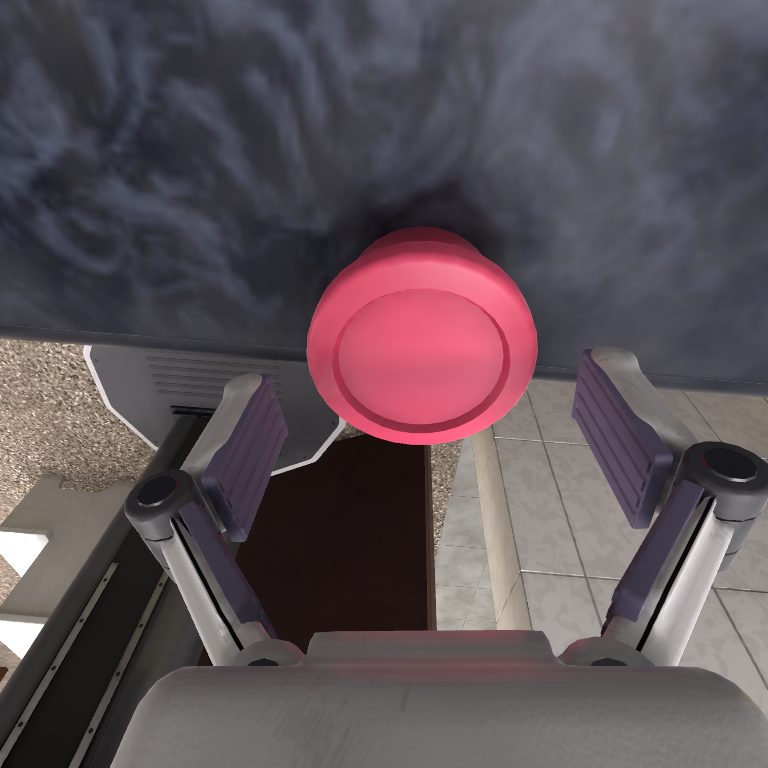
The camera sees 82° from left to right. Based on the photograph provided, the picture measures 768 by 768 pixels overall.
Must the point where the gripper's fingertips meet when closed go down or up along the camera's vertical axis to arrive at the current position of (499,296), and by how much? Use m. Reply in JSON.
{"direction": "up", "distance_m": 0.028}

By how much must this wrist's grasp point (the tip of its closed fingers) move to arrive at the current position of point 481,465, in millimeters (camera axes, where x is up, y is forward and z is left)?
(-189, 897, -218)

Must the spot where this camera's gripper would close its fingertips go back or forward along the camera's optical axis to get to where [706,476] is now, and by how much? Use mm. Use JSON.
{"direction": "back", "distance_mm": 53}

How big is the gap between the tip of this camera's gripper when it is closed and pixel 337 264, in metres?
0.069

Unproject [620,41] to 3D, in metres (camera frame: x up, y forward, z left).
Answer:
(0.098, 0.125, -0.068)

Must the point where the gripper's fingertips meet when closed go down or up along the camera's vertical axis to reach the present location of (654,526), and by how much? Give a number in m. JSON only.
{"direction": "down", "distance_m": 0.022}

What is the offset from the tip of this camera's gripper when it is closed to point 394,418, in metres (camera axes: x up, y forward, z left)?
(-0.009, 0.020, 0.008)

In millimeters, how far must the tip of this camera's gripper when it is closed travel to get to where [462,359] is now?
18

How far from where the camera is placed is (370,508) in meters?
1.087

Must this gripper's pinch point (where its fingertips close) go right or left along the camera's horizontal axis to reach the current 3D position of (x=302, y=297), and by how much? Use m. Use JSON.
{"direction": "left", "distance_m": 0.046}

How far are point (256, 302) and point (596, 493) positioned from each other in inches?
32.44

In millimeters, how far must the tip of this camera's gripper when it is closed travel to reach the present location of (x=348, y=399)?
28

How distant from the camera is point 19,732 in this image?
0.518 meters

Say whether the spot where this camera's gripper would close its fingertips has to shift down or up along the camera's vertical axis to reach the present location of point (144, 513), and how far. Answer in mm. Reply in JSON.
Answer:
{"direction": "down", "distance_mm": 24}

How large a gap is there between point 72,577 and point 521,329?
63.09 inches

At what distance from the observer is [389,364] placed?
0.142 m

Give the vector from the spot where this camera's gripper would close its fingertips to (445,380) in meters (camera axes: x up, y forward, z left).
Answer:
(0.005, 0.009, -0.008)

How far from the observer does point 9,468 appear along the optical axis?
5.125 ft

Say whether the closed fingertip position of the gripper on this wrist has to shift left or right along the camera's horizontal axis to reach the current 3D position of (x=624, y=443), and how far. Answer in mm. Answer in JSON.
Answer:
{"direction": "right", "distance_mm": 45}

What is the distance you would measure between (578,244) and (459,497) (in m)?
1.429
